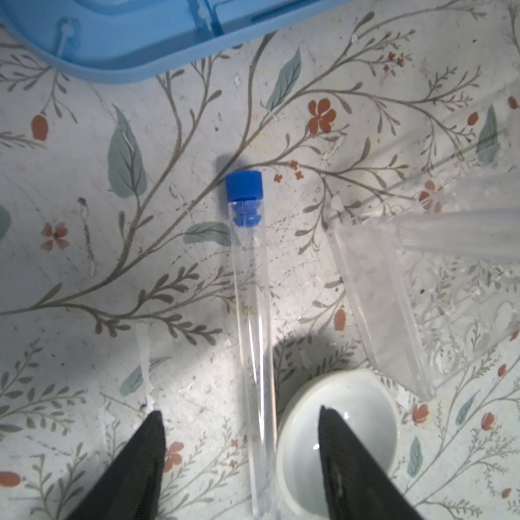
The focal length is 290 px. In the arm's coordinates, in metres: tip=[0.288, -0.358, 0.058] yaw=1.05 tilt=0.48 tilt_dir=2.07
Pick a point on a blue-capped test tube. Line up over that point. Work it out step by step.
Blue-capped test tube: at (245, 192)
Spot straight below the gripper: (214, 372)
Gap right in the image ≈ 0.010 m
Gap up in the image ≈ 0.075 m
Image right, in the arm's axes = (cos(yaw), sin(yaw)) = (cos(1.05), sin(1.05)) = (0.498, 0.867)
Image up, in the arm's axes = (-sin(yaw), cos(yaw)) = (-0.867, 0.498)
Move = gap right × image right + gap up × image up = 0.010 × (0.498, 0.867) + 0.075 × (-0.867, 0.498) = (-0.060, 0.046) m
Goal = tip + move = (0.288, -0.358) + (-0.060, 0.046) = (0.228, -0.312) m
Length of the move = √((-0.060)² + 0.046²) = 0.076 m
Lined up already (within 0.02 m)? 0.076 ≥ 0.02, so no
